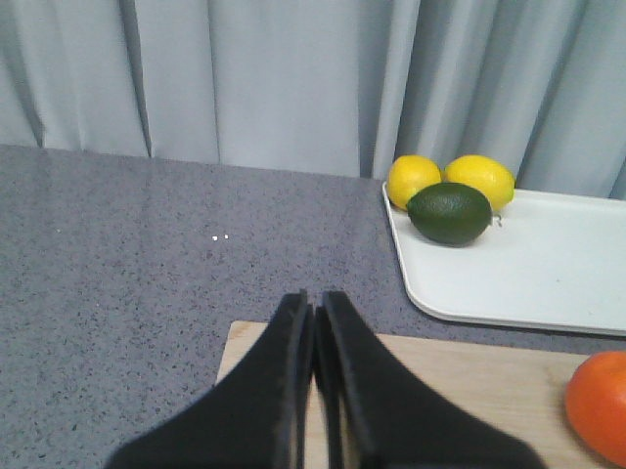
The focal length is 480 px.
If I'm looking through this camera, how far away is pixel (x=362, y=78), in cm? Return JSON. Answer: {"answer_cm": 59.4}
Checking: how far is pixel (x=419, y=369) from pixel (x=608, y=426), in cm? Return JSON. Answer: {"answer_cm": 11.5}
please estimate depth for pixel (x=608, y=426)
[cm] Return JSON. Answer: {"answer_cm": 27.3}
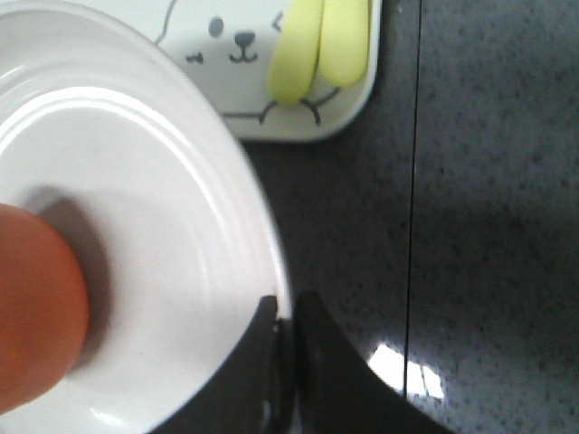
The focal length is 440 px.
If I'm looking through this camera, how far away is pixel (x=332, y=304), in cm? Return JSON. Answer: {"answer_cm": 21.1}
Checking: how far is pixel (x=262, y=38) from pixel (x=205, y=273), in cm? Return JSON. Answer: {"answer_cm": 14.7}
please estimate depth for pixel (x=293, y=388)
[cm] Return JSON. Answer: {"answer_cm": 10.0}
